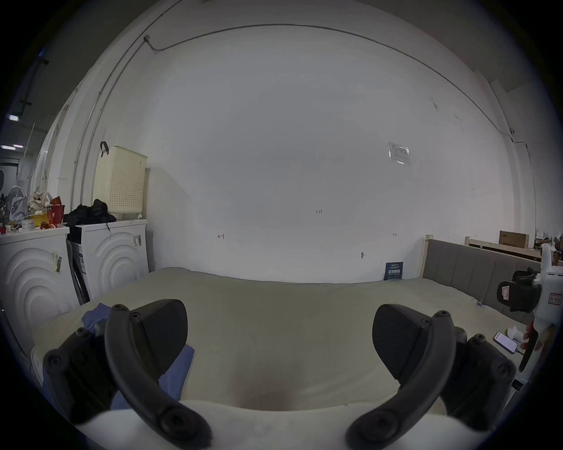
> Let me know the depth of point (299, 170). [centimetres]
Somewhere near 103.5 centimetres.
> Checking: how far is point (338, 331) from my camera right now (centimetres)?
The camera is 51.6 centimetres from point (338, 331).
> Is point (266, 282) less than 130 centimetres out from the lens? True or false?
true
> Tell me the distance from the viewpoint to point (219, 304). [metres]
Depth: 0.675 metres.
